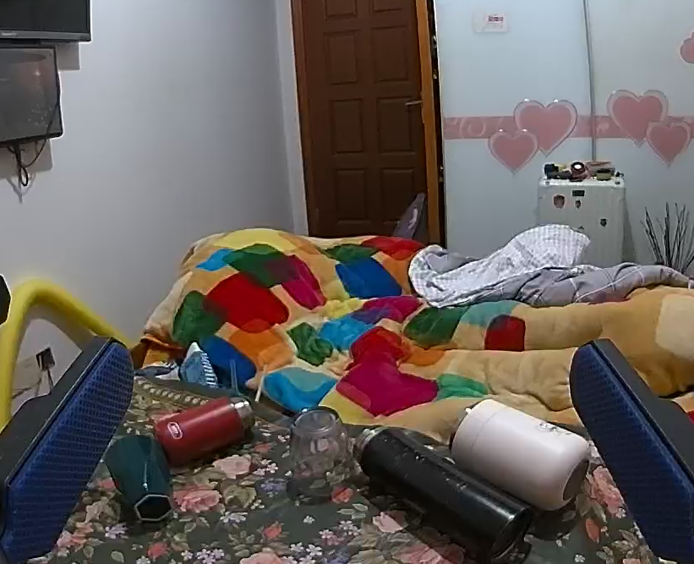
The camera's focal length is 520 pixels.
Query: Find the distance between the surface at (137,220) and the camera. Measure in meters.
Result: 1.940
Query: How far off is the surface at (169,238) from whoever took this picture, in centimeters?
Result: 214.6
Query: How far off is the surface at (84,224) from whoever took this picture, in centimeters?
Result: 165.7
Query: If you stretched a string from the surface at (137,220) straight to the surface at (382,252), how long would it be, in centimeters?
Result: 108.5
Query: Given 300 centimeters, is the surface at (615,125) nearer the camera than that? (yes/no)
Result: Yes
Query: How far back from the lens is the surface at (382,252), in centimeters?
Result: 138.7
